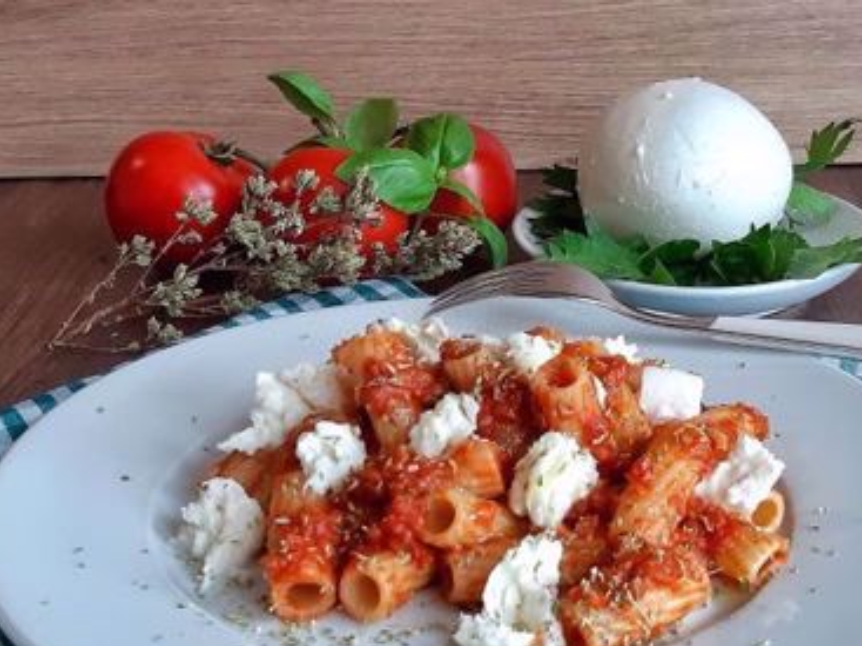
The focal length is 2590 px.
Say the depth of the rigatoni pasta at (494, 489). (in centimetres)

75.6 cm

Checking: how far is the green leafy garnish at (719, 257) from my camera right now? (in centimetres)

95.4 cm

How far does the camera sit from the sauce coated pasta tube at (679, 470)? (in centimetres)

74.9 cm

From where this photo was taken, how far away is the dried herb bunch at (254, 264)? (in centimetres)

99.3 cm

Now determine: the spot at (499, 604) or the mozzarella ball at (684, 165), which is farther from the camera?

the mozzarella ball at (684, 165)

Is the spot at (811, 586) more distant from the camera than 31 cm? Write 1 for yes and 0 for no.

1

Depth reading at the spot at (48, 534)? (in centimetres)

76.3 cm

